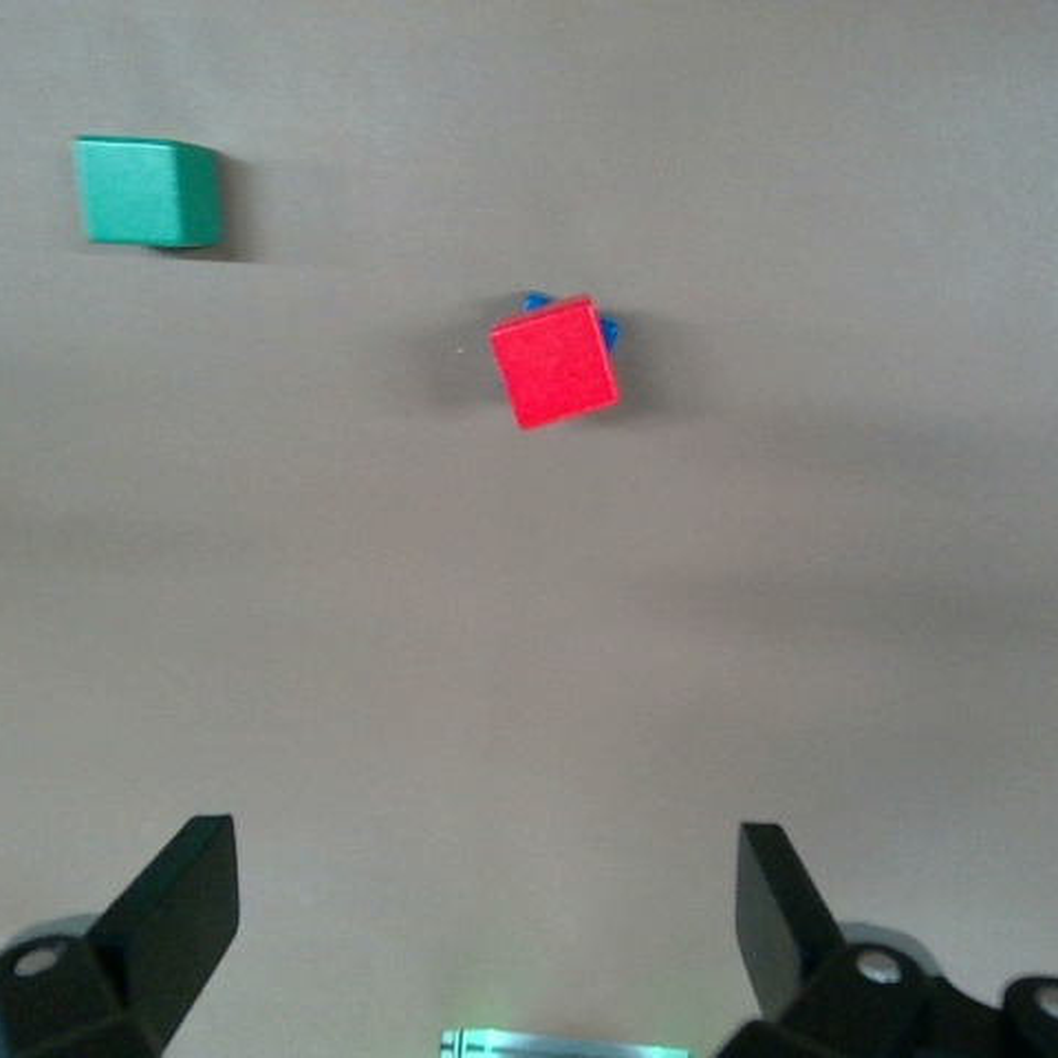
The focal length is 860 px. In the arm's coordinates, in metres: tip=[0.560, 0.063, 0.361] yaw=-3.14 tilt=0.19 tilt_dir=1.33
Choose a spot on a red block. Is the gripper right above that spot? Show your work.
Red block: pixel (549, 351)
Where the gripper would land: (555, 454)
Offset right in the picture: about 0.001 m
Offset up in the picture: about 0.069 m
Picture right, in the arm's axes = (cos(yaw), sin(yaw)) = (cos(-3.14), sin(-3.14)) = (-1.000, -0.002)
Picture up, in the arm's axes = (-sin(yaw), cos(yaw)) = (0.002, -1.000)
Move = offset right * picture right + offset up * picture up = 0.001 * (-1.000, -0.002) + 0.069 * (0.002, -1.000) = (-0.001, -0.069) m
New position = tip + move = (0.560, 0.063) + (-0.001, -0.069) = (0.559, -0.006) m
Length of the move = sqrt((-0.001)^2 + (-0.069)^2) = 0.069 m
Lined up (within 0.02 m)? 0.069 >= 0.02, so no
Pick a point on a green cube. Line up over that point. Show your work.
Green cube: pixel (146, 192)
Where the gripper would land: (555, 454)
Offset right in the picture: about -0.198 m
Offset up in the picture: about 0.143 m
Picture right, in the arm's axes = (cos(yaw), sin(yaw)) = (cos(-3.14), sin(-3.14)) = (-1.000, -0.002)
Picture up, in the arm's axes = (-sin(yaw), cos(yaw)) = (0.002, -1.000)
Move = offset right * picture right + offset up * picture up = -0.198 * (-1.000, -0.002) + 0.143 * (0.002, -1.000) = (0.198, -0.143) m
New position = tip + move = (0.560, 0.063) + (0.198, -0.143) = (0.758, -0.080) m
Length of the move = sqrt(0.198^2 + (-0.143)^2) = 0.244 m
Lined up already (within 0.02 m)? 0.244 >= 0.02, so no
